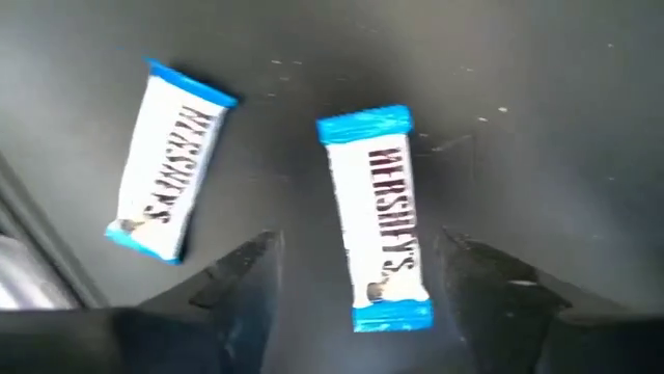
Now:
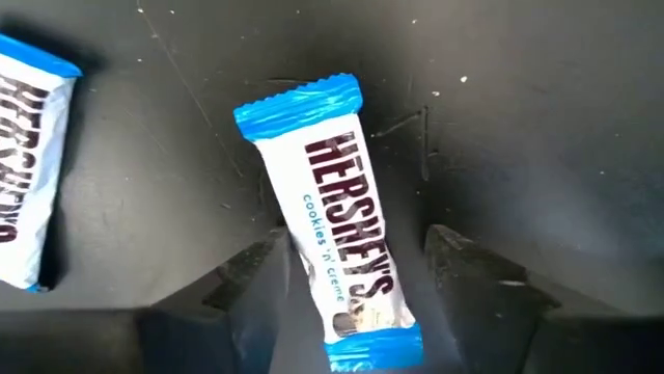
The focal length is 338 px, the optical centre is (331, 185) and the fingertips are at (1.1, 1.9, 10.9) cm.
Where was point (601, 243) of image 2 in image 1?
[606, 237]
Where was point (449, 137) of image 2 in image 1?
[491, 150]
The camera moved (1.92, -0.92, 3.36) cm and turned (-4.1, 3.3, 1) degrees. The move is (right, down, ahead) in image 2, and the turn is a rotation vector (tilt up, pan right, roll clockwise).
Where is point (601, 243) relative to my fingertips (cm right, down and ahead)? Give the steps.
Match in image 1: (606, 237)
Lens distortion: small
Without the rotation = (606, 237) rotated by (4.1, -3.3, -1) degrees = (574, 206)
Shift in y = 206 - 243 = -37 px
Pixels from centre = 206 - 185 = 21 px
Depth = (focal length · move down - pixels from centre · move ahead) / shift = (338 · (-0.92) - 21 · 3.36) / (-37) = (-310.96 - 70.56) / (-37) = -381.52 / (-37) = 10.3 cm
Right of the camera = (x - centre x) · depth / focal length = (601 - 331) · 10.3 / 338 = 8.2 cm
Down from the camera = (y - centre y) · depth / focal length = (243 - 185) · 10.3 / 338 = 1.8 cm
From the fingertips = (right, down, depth) - fingertips = (8.2, 1.8, 10.3) - (1.1, 1.9, 10.9) = (7.1, -0.1, -0.6) cm
Between the fingers? no
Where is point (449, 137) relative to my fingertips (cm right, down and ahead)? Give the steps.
Match in image 1: (491, 150)
Lens distortion: small, but the point shifts too little to triangulate reliably
Estimated depth ≈ 9.0 cm
Right of the camera = (x - centre x) · depth / focal length = (449 - 331) · 9.0 / 338 = 3.1 cm
Down from the camera = (y - centre y) · depth / focal length = (137 - 185) · 9.0 / 338 = -1.3 cm
From the fingertips = (right, down, depth) - fingertips = (3.1, -1.3, 9.0) - (1.1, 1.9, 10.9) = (2.0, -3.2, -1.9) cm
Between the fingers? no
